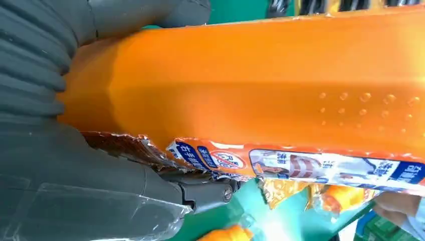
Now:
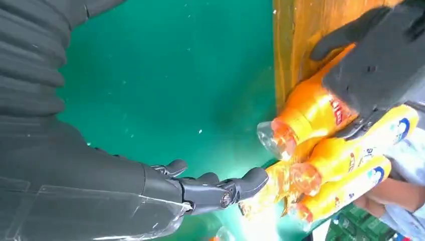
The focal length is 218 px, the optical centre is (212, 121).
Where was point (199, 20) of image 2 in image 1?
out of view
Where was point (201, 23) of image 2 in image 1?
out of view
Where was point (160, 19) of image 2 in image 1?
out of view
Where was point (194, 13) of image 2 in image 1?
out of view
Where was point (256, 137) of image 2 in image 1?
hidden
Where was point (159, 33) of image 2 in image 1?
out of view
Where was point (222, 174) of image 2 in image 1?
hidden
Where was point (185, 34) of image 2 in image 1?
out of view
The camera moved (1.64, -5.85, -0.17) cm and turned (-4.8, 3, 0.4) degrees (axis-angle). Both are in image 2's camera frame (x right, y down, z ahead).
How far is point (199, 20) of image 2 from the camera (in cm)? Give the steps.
Same point in image 1: out of view, so can't triangulate
Depth: about 20.9 cm
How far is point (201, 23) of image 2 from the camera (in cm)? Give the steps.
Same point in image 1: out of view, so can't triangulate
Depth: about 21.1 cm
